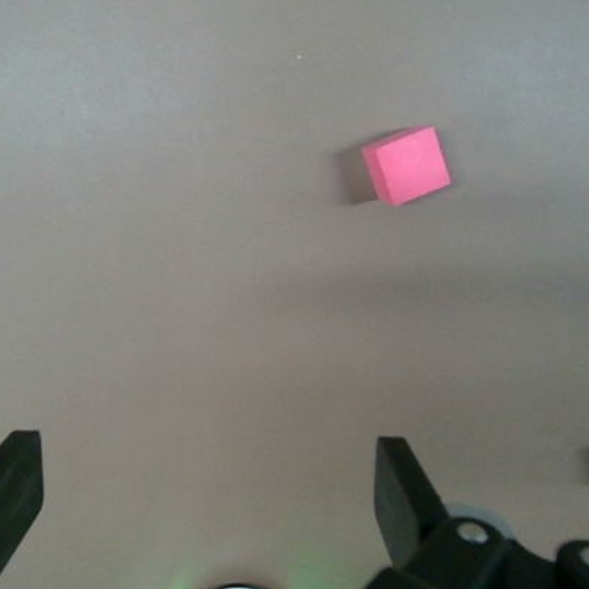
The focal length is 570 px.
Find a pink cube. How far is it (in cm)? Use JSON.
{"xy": [408, 167], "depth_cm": 54.7}
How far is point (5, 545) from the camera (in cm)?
12.6
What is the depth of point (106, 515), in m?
0.685
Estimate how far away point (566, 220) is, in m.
0.620
